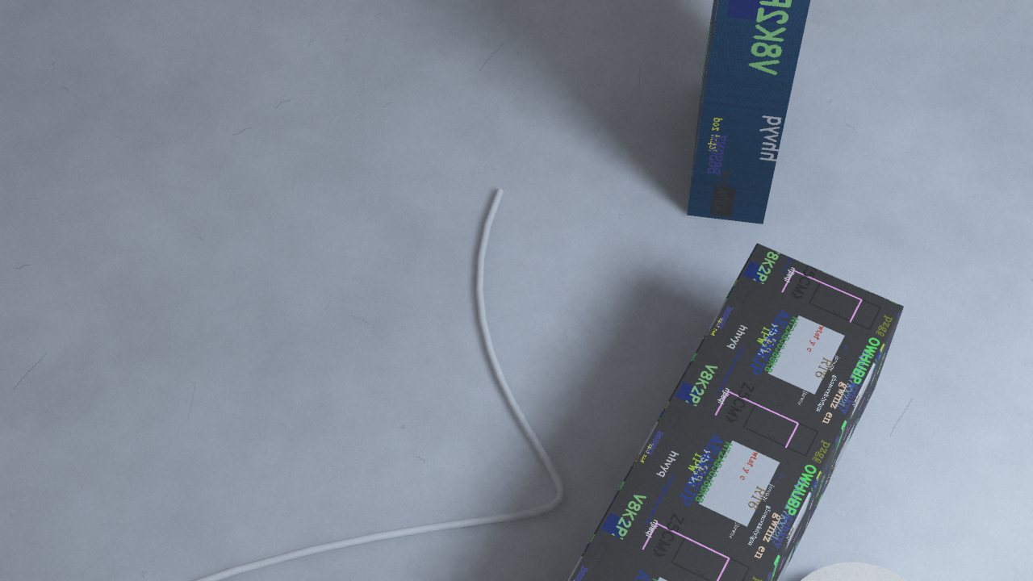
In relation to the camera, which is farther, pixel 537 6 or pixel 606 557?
pixel 537 6

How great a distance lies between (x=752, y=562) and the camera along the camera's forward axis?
2.159ft

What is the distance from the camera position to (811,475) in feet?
2.222

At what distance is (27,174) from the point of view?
0.837 metres

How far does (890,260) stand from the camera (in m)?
0.813

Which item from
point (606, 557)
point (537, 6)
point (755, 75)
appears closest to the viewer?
point (606, 557)

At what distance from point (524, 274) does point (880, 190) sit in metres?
0.173

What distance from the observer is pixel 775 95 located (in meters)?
0.744

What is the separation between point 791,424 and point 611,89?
239mm

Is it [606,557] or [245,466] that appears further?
[245,466]

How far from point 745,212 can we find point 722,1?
14.2cm

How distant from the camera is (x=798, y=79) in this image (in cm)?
87.0

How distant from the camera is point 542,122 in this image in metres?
0.855

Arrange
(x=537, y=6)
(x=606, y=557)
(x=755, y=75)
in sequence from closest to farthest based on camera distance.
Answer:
1. (x=606, y=557)
2. (x=755, y=75)
3. (x=537, y=6)

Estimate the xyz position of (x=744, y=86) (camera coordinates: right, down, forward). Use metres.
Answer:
(0.095, -0.085, 0.742)

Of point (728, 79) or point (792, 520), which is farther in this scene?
point (728, 79)

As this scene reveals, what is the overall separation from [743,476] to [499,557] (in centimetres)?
11.6

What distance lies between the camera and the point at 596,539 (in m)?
0.663

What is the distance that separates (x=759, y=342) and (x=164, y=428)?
0.257 m

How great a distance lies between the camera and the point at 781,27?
27.88 inches

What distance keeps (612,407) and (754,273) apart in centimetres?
9.2

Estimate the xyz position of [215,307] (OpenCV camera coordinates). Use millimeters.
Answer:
(-135, 7, 798)

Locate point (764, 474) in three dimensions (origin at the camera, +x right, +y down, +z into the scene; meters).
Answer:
(0.094, 0.070, 0.677)
